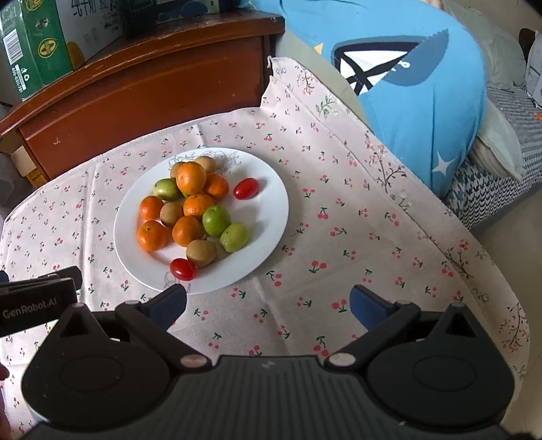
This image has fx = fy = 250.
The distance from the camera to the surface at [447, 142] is 6.3 inches.
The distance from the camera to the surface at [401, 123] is 7.1 inches.
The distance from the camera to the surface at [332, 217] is 10.8 inches.
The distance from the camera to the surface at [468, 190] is 10.7 inches.
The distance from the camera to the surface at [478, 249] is 6.7 inches.
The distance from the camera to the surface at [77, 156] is 13.2 inches.
